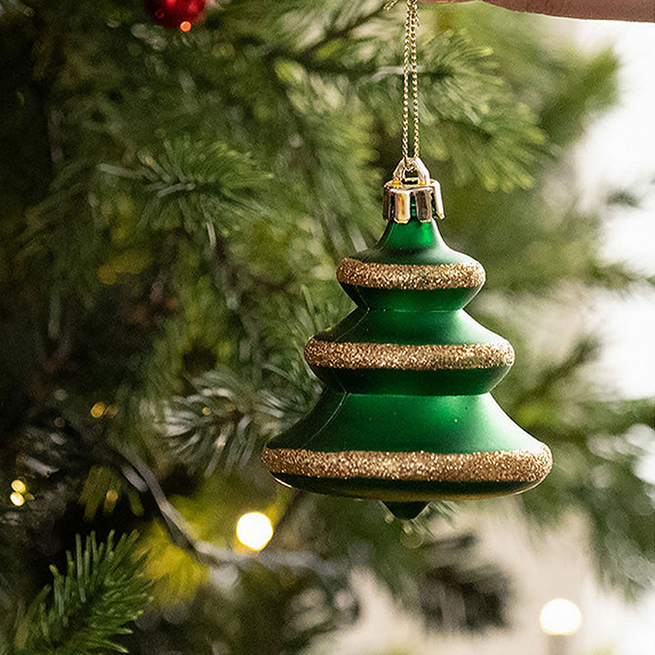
Check whether the width of the gold metal cap is under 23 millimetres. Answer: Yep
Give me the depth of the green tree-shaped ornament seen at (409,378). Answer: 361 millimetres
How long do you think the green tree-shaped ornament seen at (409,378) is? Answer: 78 millimetres
